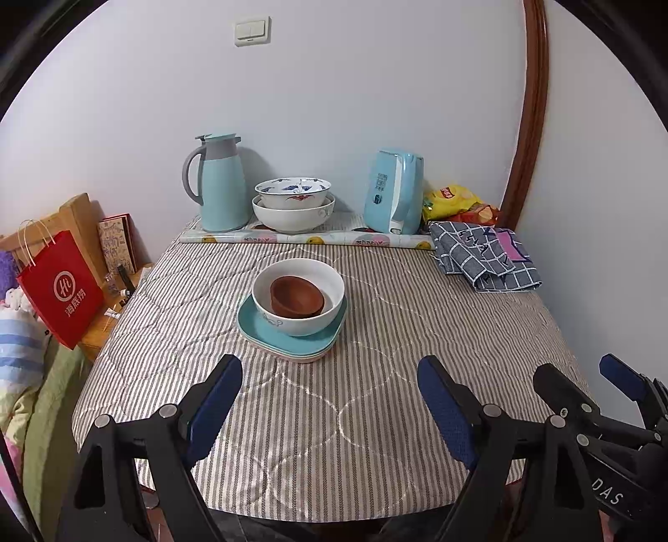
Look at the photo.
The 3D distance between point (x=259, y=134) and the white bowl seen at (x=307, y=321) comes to 54.1 cm.
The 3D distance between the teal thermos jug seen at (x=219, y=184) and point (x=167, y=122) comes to 30.8 cm.
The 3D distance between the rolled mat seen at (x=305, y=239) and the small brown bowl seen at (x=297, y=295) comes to 22.7 cm.
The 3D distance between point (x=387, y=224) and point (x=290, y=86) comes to 43.2 cm.
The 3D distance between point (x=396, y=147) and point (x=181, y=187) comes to 62.6 cm.
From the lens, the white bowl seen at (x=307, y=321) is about 29.5 cm away.
